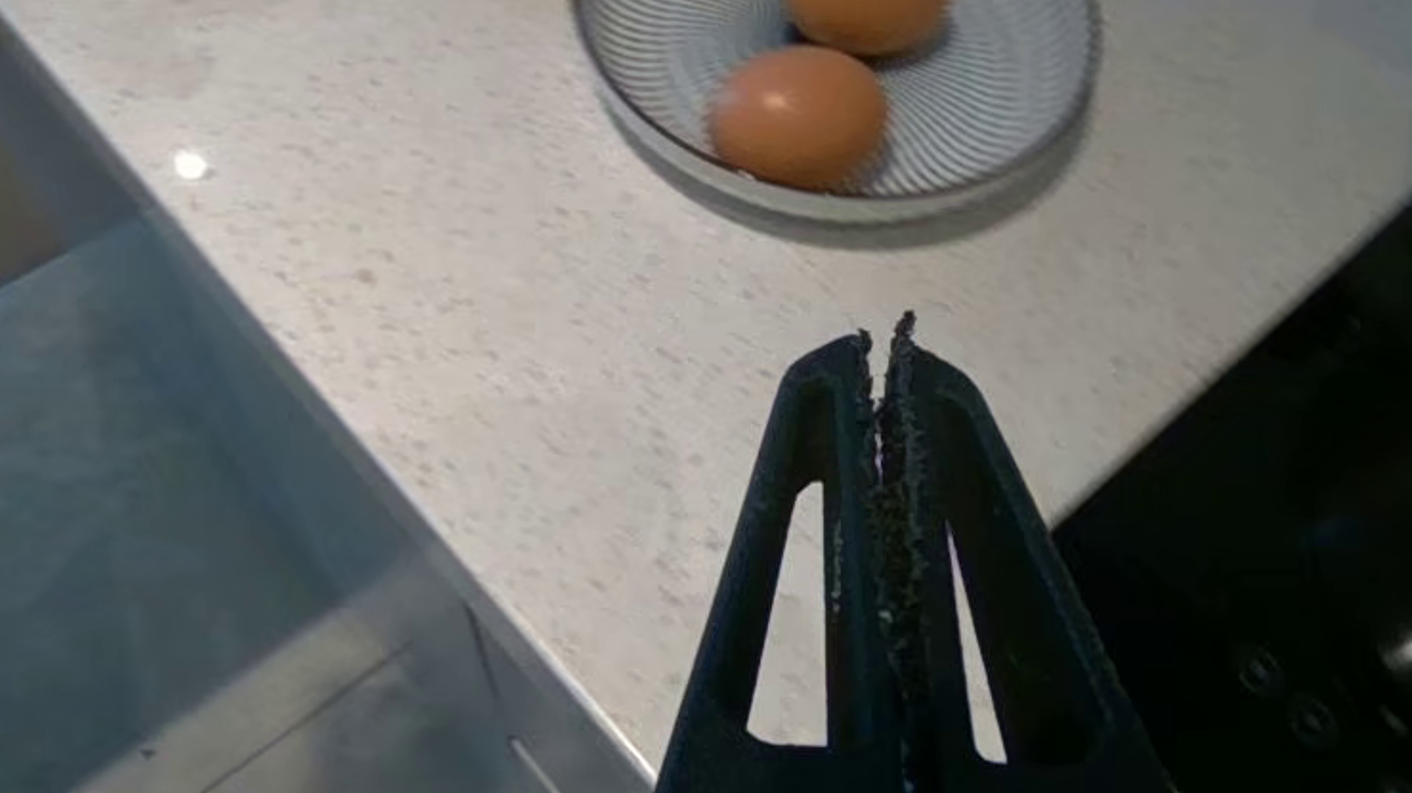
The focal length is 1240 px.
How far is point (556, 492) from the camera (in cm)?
35.1
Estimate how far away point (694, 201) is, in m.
0.407
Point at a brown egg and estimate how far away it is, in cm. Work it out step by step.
Pixel: (795, 121)
Endpoints: (719, 95), (882, 135)
Apparent size = √((882 − 719)² + (135 − 95)²) = 168 px
Physical size ≈ 5.2 cm
Depth = focal length × physical size ÷ apparent size = 1240 × 5.2 ÷ 168 = 38.4 cm
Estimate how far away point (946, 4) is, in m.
0.417
